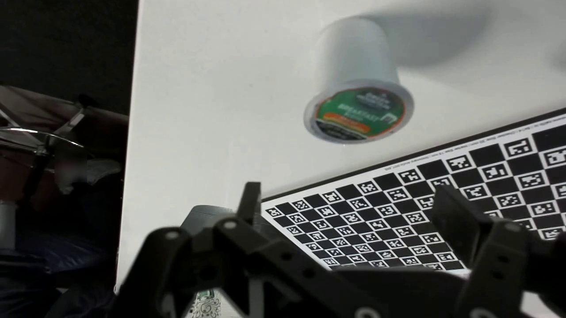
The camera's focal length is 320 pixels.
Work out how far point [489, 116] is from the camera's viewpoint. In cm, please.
22.7 centimeters.
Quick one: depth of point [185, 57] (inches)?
7.2 inches.
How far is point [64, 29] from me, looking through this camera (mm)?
1279 millimeters.
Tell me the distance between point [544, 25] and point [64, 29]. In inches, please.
61.6 inches.
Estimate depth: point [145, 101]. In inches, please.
8.8 inches.
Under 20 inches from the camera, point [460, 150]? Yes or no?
Yes.
